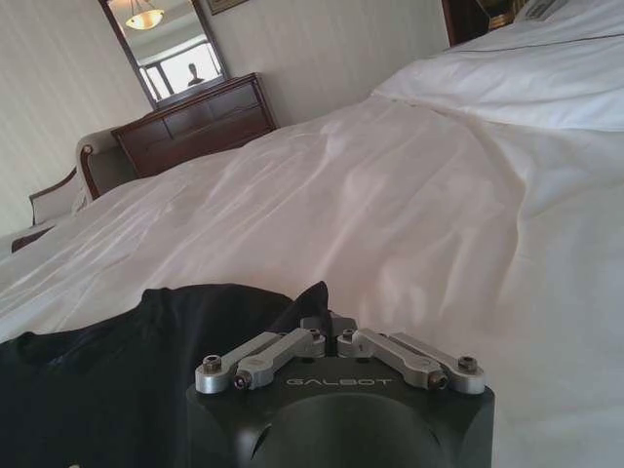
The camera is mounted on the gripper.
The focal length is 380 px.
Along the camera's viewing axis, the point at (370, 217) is 43.6 cm out.
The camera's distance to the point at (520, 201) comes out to 34.4 cm.
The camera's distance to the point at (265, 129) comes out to 285.1 cm.
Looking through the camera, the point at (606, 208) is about 29.0 cm away.
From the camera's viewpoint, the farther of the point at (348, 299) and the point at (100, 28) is the point at (100, 28).
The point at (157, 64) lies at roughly 305.5 cm from the camera.
